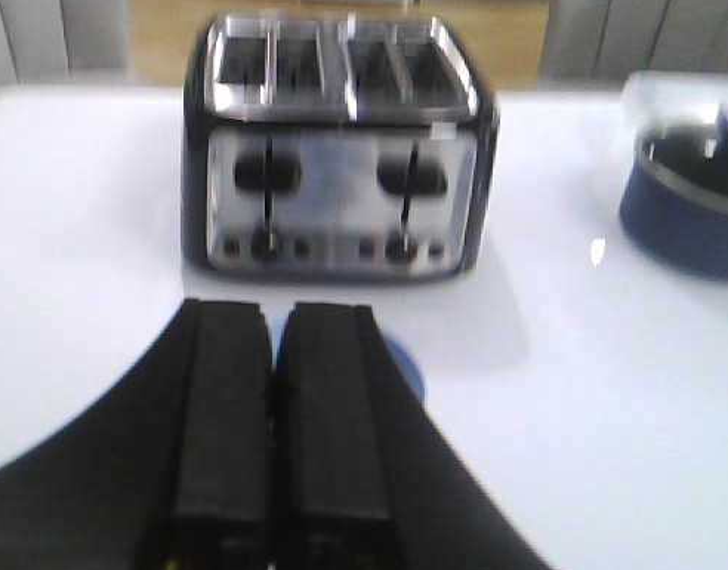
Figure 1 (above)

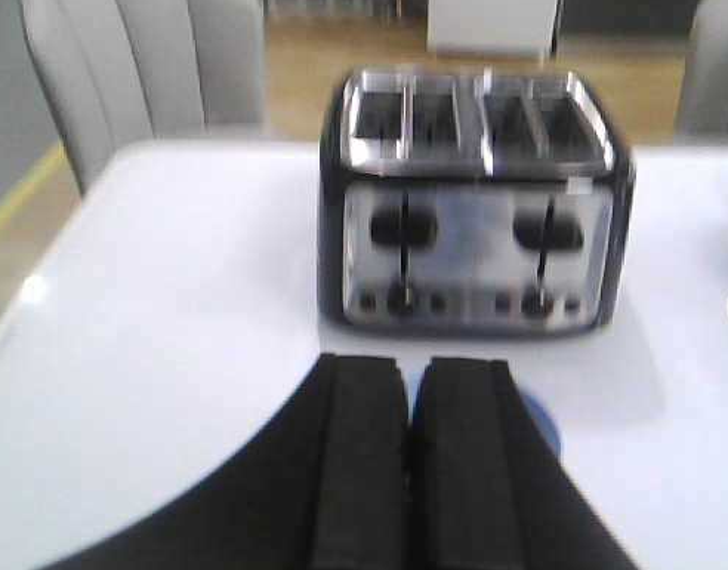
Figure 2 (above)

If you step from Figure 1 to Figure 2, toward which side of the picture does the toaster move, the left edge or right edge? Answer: right edge
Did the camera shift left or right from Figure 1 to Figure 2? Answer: left
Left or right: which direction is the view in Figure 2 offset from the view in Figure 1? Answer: left
